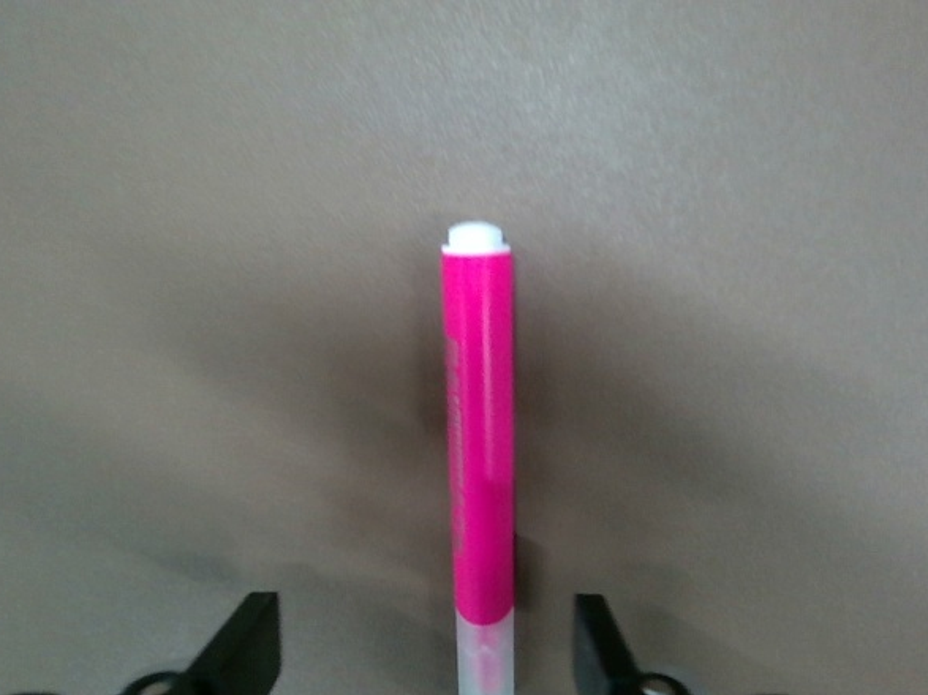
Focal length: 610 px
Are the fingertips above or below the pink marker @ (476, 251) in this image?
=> The fingertips appear below the pink marker @ (476, 251) in the image.
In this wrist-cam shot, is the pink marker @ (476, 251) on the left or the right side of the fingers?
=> That's right.
